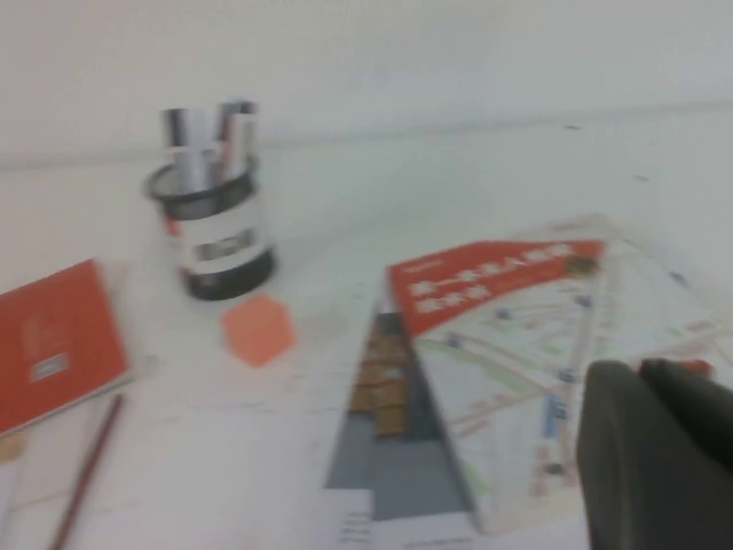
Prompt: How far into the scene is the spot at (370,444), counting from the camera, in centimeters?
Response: 40.7

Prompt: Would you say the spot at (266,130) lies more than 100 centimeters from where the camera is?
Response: Nope

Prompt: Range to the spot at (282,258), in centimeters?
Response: 61.5

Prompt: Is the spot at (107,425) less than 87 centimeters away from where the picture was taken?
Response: Yep

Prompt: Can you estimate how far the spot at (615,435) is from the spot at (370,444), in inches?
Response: 12.7

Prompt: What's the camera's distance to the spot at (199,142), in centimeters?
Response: 56.9

